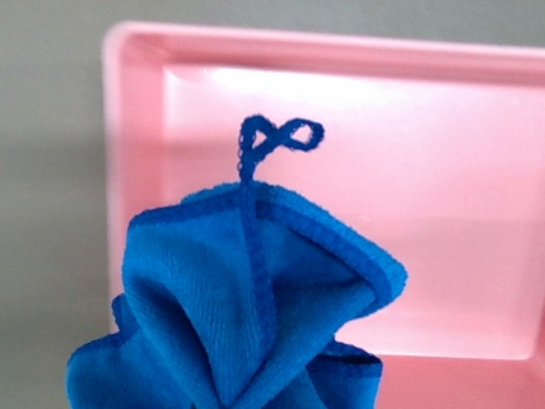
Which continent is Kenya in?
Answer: Kenya is in Africa.
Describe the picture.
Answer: A bunched-up blue cloth with a darker blue edge and a twisted hanging loop is in front of a pink plastic tray on a grey surface.
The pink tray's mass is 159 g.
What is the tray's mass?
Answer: The tray's mass is 159 g.
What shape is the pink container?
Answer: The pink container looks rectangular with rounded corners.
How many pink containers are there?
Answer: There is one pink container.
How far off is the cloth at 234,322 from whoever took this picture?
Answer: 13.6 centimetres
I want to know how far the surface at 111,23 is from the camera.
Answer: 33.1 centimetres
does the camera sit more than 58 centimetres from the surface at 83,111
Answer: no
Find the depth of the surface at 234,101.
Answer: 34.3 centimetres
